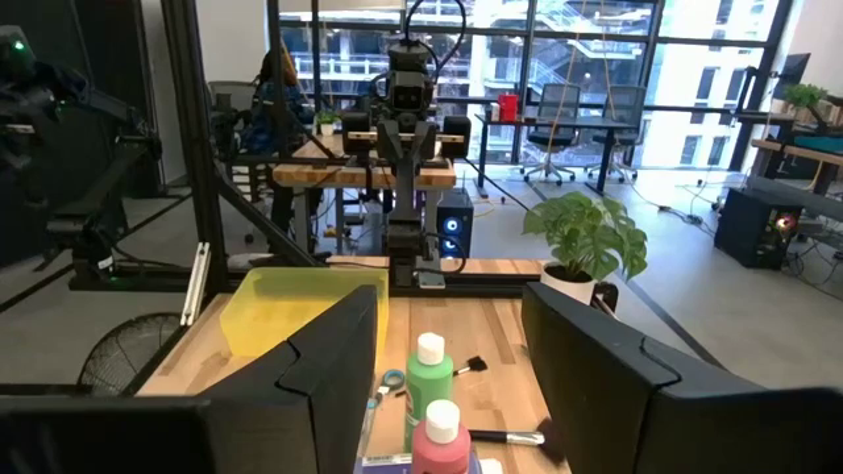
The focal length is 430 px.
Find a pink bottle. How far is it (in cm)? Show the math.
Location: (440, 435)
Opposite edges: (414, 437), (469, 437)
Size in pixels = 469 - 414 = 55 px
Real size ≈ 4.6 cm
Distance = focal length * real size / size in pixels = 430 * 4.6 / 55 = 36.0 cm
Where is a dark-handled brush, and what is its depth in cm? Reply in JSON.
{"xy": [476, 362], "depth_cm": 66.0}
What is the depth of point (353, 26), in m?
4.383
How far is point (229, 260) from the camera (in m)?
0.911
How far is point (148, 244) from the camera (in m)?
3.125
